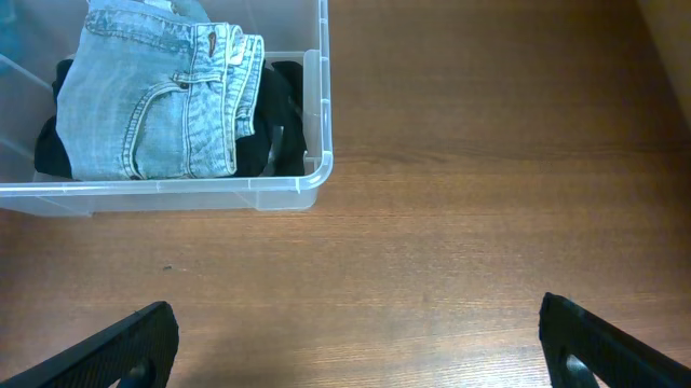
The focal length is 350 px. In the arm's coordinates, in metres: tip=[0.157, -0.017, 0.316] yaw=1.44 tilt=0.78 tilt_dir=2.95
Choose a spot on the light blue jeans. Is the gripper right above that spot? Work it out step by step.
Light blue jeans: at (157, 98)
Where the gripper would land: (326, 320)
Error right in the picture: about -0.181 m
Error up in the picture: about 0.213 m
Picture right, in the arm's axes = (cos(yaw), sin(yaw)) = (cos(1.44), sin(1.44)) = (0.130, 0.991)
Picture up, in the arm's axes = (-sin(yaw), cos(yaw)) = (-0.991, 0.130)
Move = error right * picture right + error up * picture up = -0.181 * (0.130, 0.991) + 0.213 * (-0.991, 0.130) = (-0.235, -0.152) m
Goal = tip + move = (0.157, -0.017) + (-0.235, -0.152) = (-0.078, -0.169) m
Length of the move = sqrt((-0.235)^2 + (-0.152)^2) = 0.280 m
Lined up (within 0.02 m)? 0.280 >= 0.02, so no
